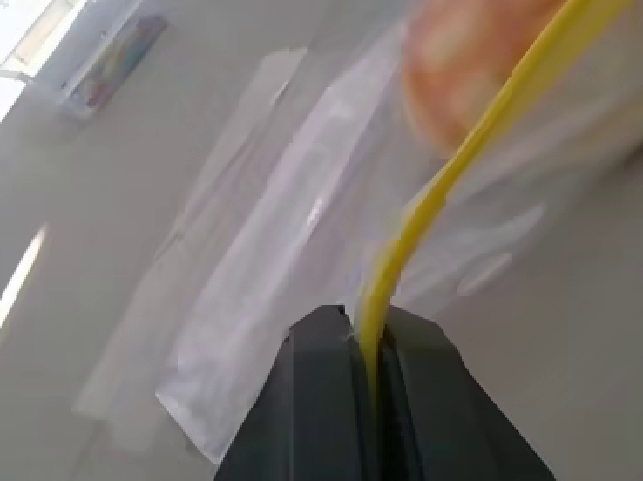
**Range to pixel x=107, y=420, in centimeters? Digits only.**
23.6

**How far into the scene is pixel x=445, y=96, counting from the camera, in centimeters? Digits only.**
18.2

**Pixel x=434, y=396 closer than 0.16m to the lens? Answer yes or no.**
Yes

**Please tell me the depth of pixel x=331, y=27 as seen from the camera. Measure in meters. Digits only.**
0.299

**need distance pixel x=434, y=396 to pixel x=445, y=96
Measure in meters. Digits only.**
0.124

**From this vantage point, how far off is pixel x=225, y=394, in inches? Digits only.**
7.8

